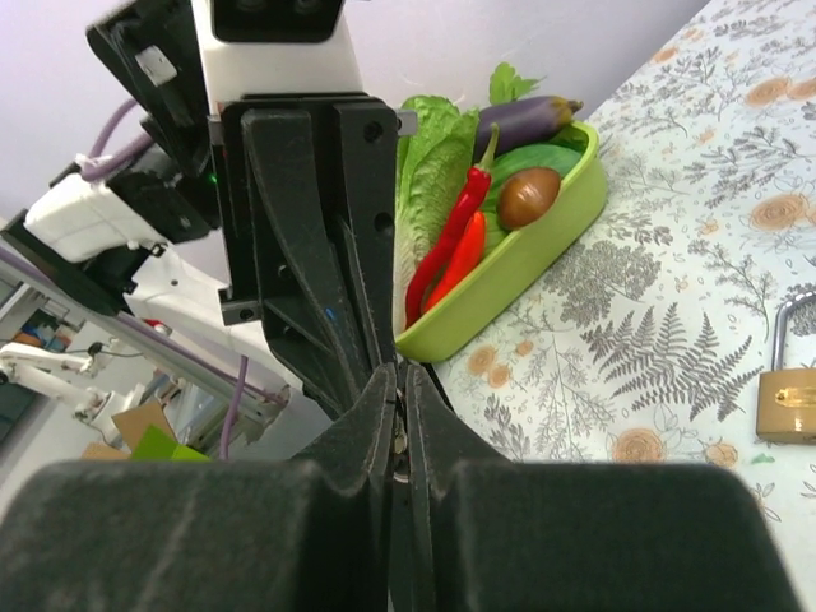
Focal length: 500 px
Would a small rightward step of the gripper, as seen by the wrist camera, shrink its side-to-side gap to the padlock?
A: yes
B: no
Answer: A
Are both of these false from the camera's view: 'the padlock is right of the gripper' and 'the gripper is left of the padlock'?
A: yes
B: no
Answer: B
